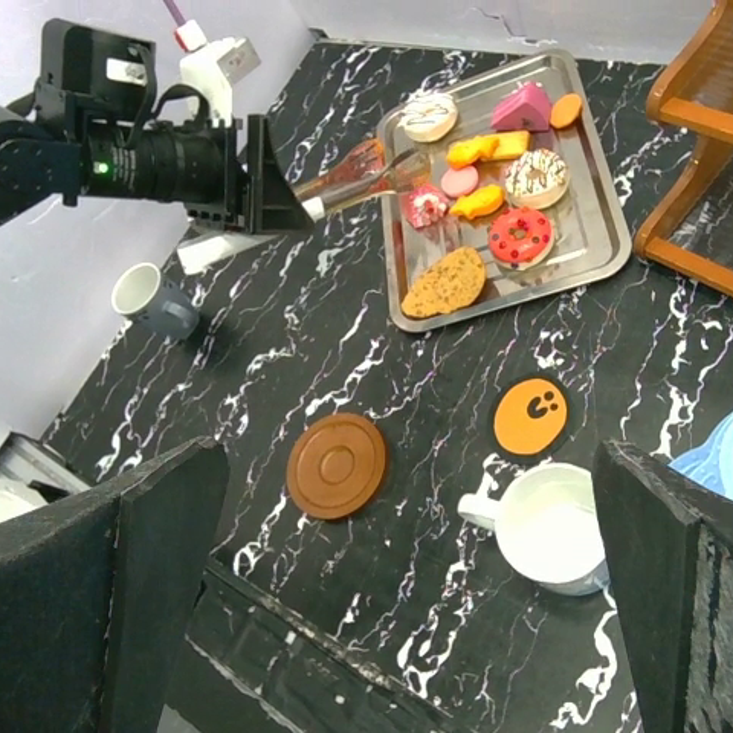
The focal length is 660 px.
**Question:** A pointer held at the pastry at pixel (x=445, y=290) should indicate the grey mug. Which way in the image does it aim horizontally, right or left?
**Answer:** Left.

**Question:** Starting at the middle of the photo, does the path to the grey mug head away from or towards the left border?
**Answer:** Towards.

